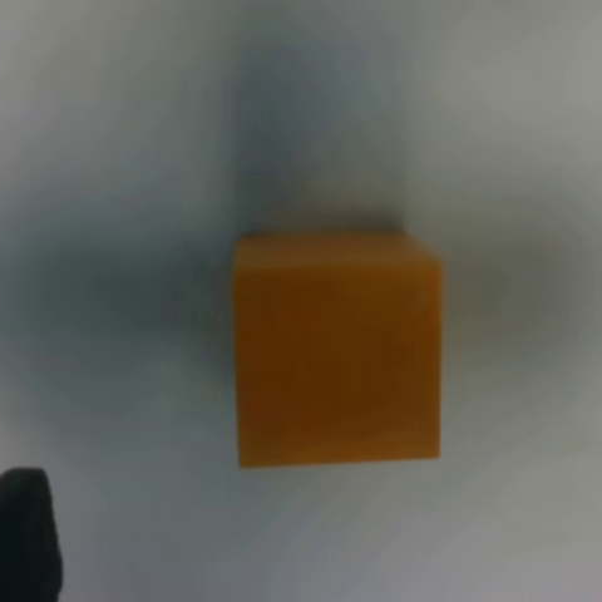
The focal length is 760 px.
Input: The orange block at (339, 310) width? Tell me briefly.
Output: Maybe 0.042 meters.
